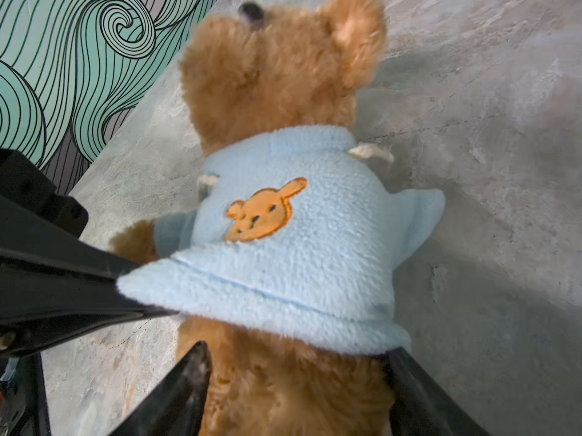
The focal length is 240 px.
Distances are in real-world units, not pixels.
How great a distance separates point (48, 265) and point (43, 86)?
2.027 ft

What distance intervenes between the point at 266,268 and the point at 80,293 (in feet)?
0.21

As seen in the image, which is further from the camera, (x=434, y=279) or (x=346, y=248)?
(x=434, y=279)

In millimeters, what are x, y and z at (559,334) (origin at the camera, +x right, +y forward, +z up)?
(135, 123, -55)

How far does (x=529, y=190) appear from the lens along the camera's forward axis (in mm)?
152

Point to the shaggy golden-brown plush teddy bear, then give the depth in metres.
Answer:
(267, 75), 0.129 metres

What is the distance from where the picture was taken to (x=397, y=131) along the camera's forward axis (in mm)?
213

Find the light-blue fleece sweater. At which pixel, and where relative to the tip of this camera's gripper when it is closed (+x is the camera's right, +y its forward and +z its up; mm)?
(312, 245), offset (7, -13, 40)

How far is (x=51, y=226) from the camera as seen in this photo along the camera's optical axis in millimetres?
88

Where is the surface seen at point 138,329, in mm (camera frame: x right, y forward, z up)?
(-163, 266, -111)

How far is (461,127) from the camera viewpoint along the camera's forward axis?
18.8cm

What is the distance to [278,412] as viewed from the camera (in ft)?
0.26

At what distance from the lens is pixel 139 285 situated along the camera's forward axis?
0.08 m

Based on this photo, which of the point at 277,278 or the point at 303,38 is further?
the point at 303,38

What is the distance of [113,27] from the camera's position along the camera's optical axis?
51.8cm

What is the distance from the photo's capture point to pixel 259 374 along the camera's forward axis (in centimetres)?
8.5

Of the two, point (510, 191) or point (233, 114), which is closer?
point (233, 114)

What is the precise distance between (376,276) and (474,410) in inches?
4.38

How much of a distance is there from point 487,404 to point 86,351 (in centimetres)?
38.2
